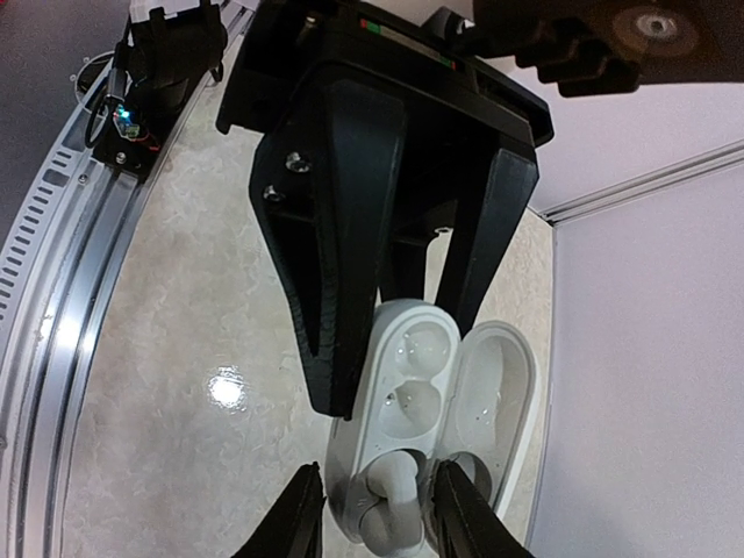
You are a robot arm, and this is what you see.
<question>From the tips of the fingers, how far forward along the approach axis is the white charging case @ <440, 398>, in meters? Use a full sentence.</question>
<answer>The approach depth from the fingertips to the white charging case @ <440, 398> is about 0.008 meters.</answer>
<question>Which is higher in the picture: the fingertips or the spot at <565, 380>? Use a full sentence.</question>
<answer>The spot at <565, 380> is higher in the picture.</answer>
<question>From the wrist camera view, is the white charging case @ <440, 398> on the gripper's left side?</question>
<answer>No</answer>
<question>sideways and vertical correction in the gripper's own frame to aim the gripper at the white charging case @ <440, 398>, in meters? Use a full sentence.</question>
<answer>The alignment correction needed for the white charging case @ <440, 398> in the gripper's own frame is 0.015 meters to the right and 0.023 meters up.</answer>
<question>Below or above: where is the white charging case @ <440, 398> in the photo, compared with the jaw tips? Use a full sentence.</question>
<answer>The white charging case @ <440, 398> appears above the jaw tips in the photo.</answer>
